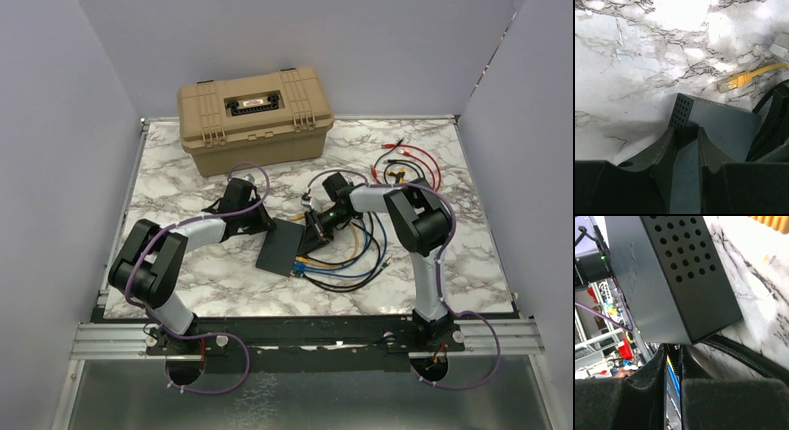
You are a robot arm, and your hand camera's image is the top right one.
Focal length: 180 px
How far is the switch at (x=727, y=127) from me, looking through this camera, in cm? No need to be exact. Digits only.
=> 17
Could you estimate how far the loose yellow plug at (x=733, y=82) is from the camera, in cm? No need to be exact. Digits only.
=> 18
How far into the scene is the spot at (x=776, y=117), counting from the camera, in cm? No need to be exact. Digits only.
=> 19
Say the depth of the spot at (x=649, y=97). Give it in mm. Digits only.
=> 145
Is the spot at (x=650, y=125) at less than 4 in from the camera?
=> no
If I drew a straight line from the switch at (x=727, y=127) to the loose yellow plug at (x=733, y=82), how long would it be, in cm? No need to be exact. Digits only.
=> 5
